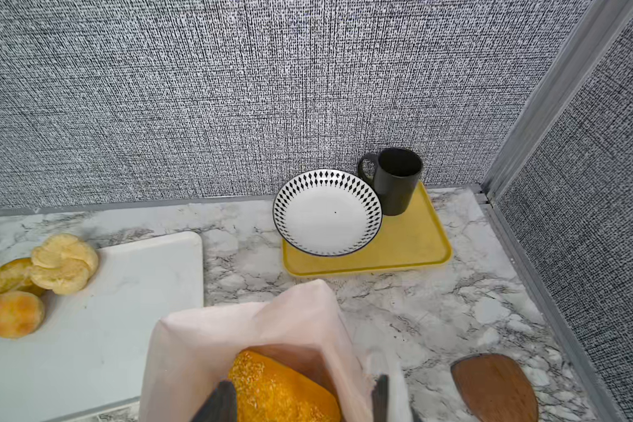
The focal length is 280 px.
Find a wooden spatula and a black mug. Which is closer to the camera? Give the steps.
Wooden spatula: at (500, 397), depth ≈ 37.6 cm
Black mug: at (397, 179), depth ≈ 50.0 cm
Compare the depths: 37.6 < 50.0
Answer: wooden spatula
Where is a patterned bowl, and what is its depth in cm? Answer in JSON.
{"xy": [327, 213], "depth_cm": 57.9}
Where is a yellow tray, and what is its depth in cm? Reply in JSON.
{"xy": [410, 251], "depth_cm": 52.7}
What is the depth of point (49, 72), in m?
0.447
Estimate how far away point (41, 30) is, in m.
0.403
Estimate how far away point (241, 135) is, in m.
0.550
